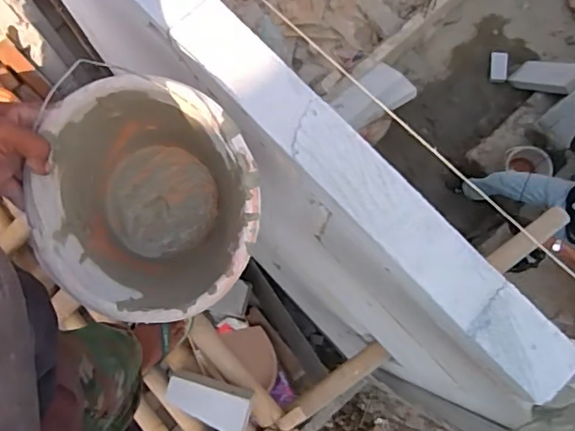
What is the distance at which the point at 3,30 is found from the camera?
1.26 m

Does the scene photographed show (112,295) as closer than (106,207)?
Yes

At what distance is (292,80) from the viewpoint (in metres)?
0.64

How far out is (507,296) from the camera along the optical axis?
1.952ft

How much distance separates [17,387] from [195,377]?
0.99 metres

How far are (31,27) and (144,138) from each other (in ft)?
2.65

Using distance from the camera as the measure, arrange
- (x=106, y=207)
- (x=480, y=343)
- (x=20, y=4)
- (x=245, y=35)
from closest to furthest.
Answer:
1. (x=480, y=343)
2. (x=245, y=35)
3. (x=106, y=207)
4. (x=20, y=4)

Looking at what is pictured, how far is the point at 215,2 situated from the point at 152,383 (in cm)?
97.8

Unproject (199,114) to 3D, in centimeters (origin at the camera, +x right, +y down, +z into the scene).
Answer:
(-9.2, -10.6, 56.2)

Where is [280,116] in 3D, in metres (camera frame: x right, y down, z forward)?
(-0.008, -0.117, 0.633)

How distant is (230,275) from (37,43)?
109.7 cm

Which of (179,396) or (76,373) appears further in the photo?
(179,396)

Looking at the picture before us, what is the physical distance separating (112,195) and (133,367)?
274 mm

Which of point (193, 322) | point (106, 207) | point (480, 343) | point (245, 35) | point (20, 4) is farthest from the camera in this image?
point (193, 322)

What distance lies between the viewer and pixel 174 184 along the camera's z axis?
2.451 feet

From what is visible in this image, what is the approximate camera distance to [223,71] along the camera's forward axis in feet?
2.13

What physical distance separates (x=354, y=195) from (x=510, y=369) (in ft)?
0.83

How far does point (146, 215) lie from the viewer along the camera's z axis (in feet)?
2.41

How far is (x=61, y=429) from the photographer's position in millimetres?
542

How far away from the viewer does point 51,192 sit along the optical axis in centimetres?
57.5

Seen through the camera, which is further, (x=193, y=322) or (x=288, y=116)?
(x=193, y=322)

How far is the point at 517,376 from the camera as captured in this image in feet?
1.87

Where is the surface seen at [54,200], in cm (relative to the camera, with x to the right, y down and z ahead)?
(-25.3, -1.6, 58.0)
